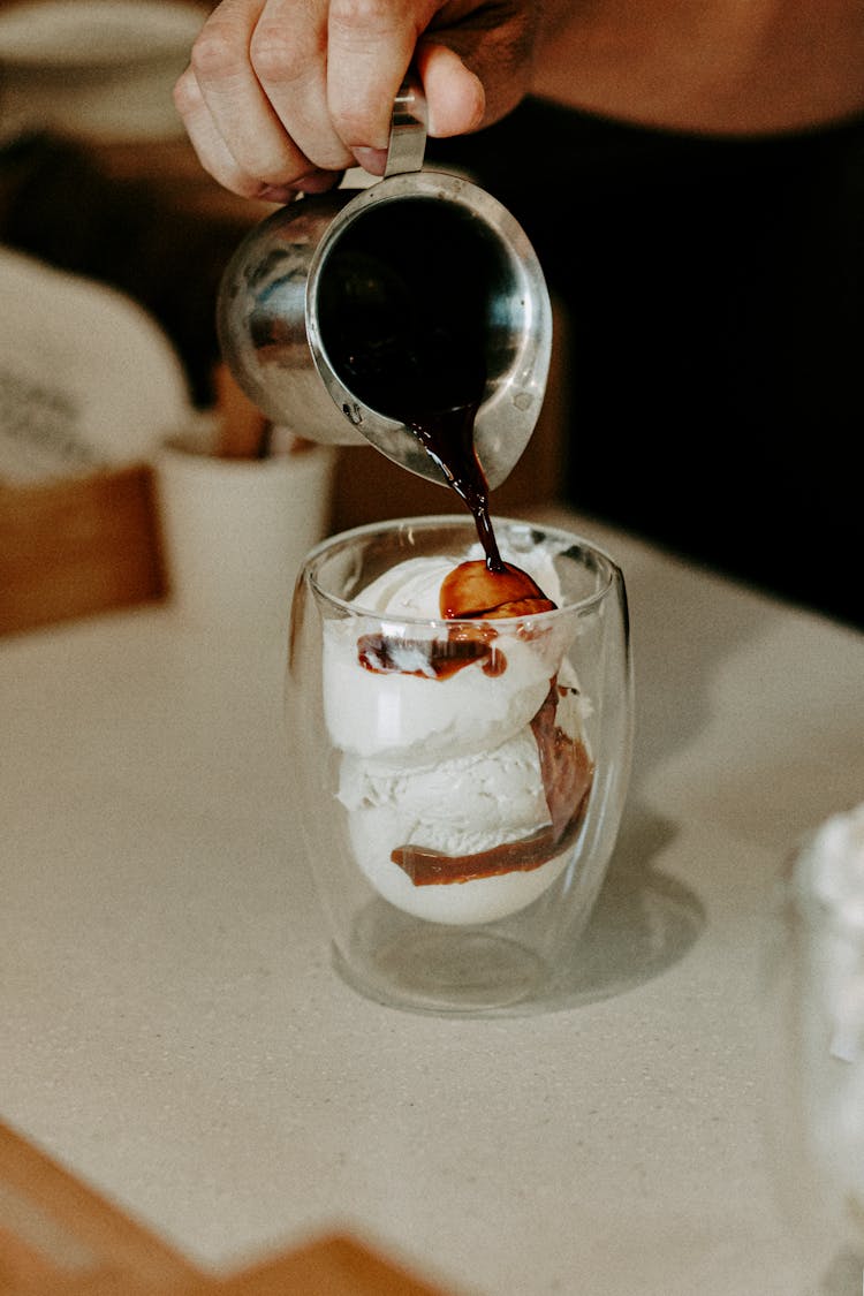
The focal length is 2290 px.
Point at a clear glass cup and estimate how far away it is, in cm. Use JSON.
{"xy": [457, 766], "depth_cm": 55.9}
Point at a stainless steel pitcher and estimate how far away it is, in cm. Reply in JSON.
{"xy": [396, 278], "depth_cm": 62.4}
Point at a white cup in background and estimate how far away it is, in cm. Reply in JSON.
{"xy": [239, 529], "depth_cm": 81.6}
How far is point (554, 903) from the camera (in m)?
0.588
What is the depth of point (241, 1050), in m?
0.560
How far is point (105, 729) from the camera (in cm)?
73.2
